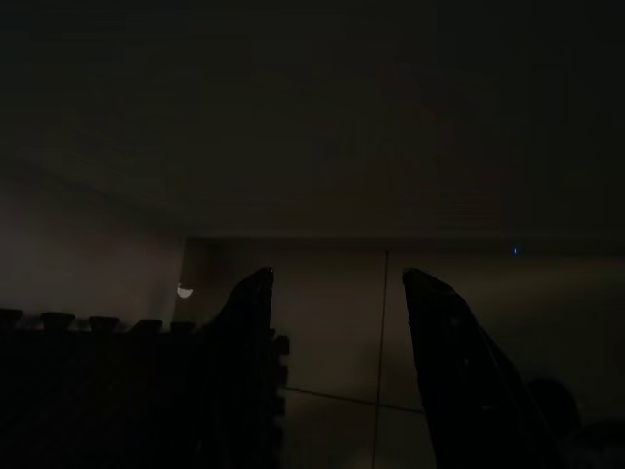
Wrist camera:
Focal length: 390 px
Q: I'm wondering how far the surface at <196, 447> is from the surface at <233, 240>. Answer in cm. Return JSON.
A: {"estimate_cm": 80.6}
Q: Which sits further from the lens, the surface at <196, 447> or the surface at <233, 240>? Return JSON.
A: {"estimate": "surface at <233, 240>"}
Q: What depth does the camera see the surface at <184, 272> at in cm? Return JSON.
A: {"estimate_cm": 82.1}
